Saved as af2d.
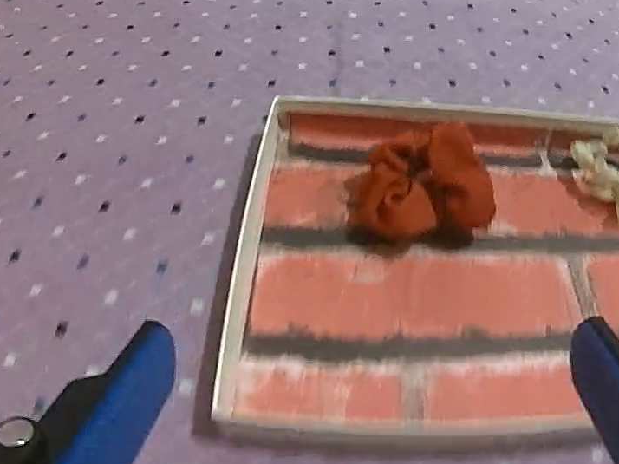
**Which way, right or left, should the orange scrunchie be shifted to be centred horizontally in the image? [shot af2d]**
left

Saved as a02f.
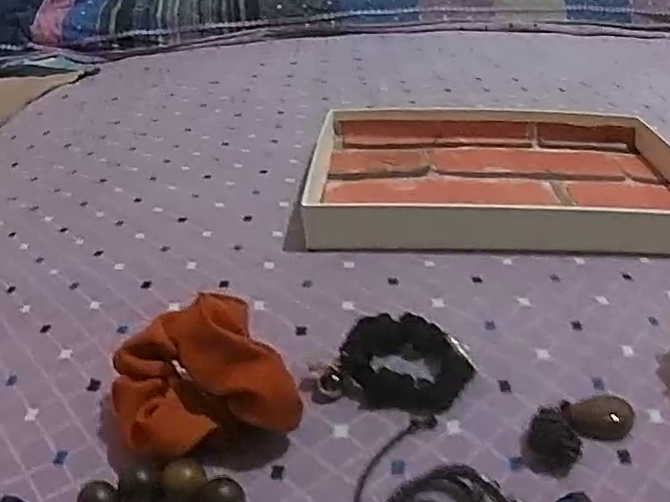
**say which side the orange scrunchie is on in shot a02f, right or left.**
left

